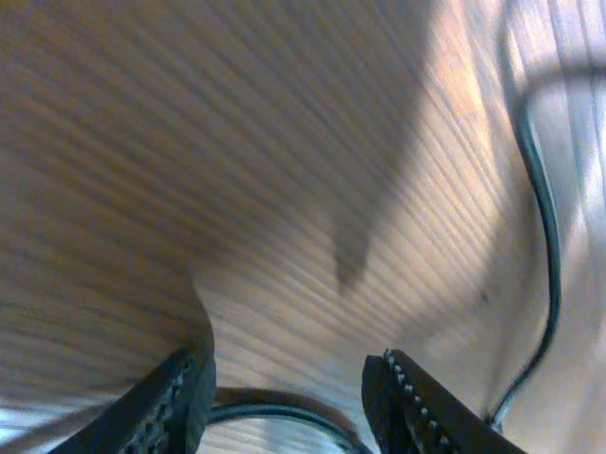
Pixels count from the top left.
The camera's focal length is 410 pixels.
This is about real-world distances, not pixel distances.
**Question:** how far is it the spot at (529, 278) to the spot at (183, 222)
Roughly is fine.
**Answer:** 16 cm.

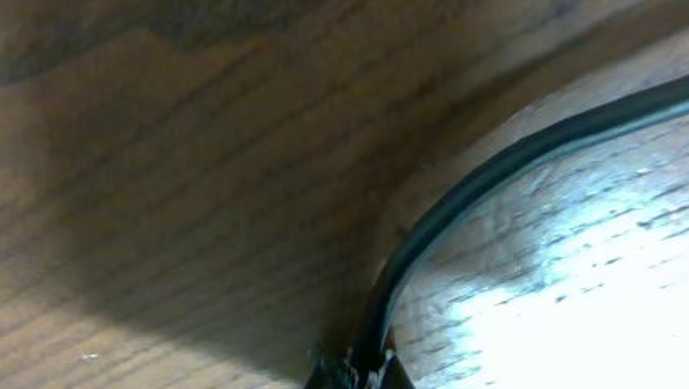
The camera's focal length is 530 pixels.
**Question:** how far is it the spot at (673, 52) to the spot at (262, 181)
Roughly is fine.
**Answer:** 6 cm.

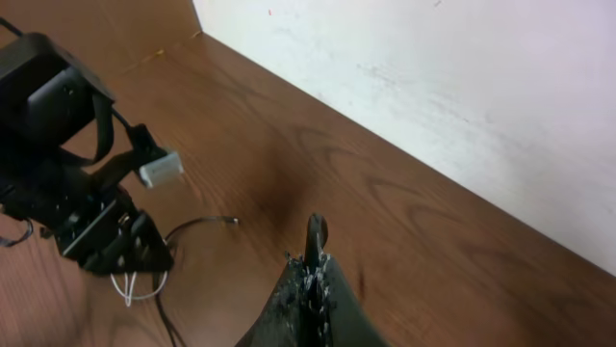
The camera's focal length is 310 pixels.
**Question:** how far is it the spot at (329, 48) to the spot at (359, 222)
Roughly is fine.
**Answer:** 34 cm.

